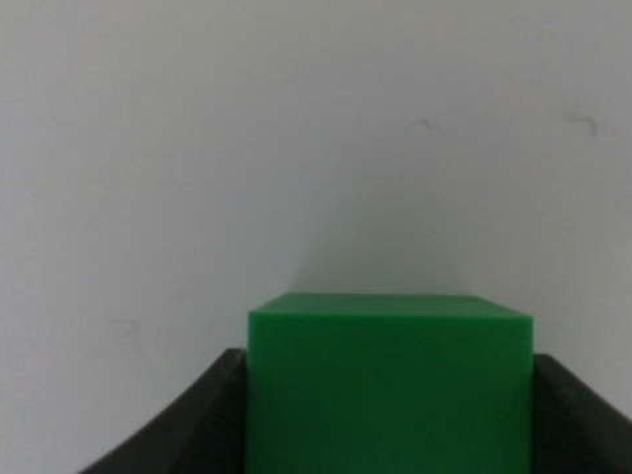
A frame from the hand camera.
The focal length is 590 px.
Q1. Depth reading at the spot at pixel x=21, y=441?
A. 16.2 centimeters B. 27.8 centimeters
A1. A

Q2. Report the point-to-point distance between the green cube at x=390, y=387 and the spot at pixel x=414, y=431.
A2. 0.9 centimeters

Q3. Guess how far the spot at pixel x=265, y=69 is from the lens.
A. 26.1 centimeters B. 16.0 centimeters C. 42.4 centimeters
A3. B

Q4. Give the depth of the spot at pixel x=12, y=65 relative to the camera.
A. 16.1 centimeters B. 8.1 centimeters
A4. A

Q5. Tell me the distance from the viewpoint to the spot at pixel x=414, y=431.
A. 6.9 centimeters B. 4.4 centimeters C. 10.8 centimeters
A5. C

